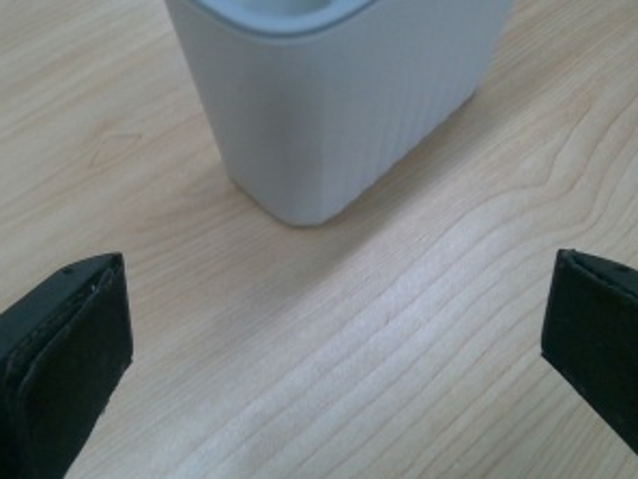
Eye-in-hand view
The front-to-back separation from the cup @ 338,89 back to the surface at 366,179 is 0.067 meters.
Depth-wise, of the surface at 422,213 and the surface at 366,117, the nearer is the surface at 366,117.
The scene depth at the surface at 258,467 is 0.174 meters.
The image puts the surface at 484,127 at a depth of 0.250 meters.
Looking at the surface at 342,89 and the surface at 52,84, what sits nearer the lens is the surface at 342,89.
